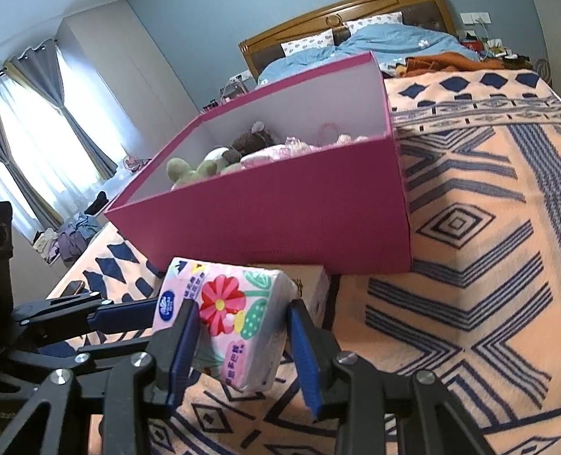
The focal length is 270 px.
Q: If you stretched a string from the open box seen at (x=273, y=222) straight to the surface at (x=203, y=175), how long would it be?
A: Straight line: 14cm.
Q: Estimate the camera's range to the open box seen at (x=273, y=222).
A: Its depth is about 18cm.
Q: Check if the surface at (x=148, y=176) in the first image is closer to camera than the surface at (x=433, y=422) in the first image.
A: No.
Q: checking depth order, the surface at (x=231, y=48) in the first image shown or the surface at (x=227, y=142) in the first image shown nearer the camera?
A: The surface at (x=227, y=142) in the first image shown sits closer.
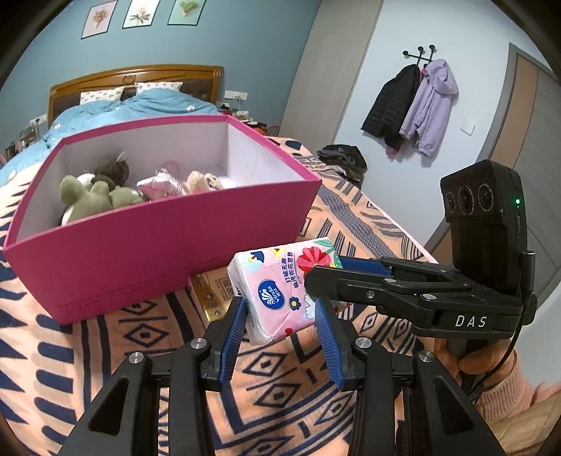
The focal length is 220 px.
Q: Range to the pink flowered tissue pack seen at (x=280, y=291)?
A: About 12cm.
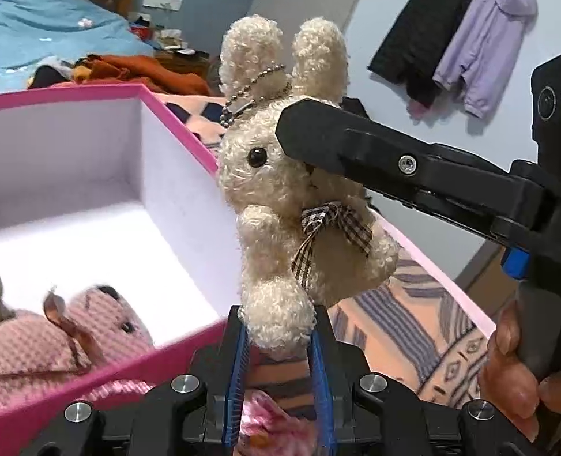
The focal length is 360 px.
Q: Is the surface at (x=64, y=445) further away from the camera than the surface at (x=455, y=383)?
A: No.
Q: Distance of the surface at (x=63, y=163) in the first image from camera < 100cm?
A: No.
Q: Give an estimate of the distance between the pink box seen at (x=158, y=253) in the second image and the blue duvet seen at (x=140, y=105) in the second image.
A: About 160cm.
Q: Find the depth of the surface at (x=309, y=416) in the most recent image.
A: It's roughly 23cm from the lens.
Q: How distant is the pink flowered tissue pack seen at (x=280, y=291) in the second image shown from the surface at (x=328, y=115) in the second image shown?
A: Looks like 198cm.
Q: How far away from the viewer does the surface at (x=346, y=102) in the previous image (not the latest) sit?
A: 145cm, roughly.
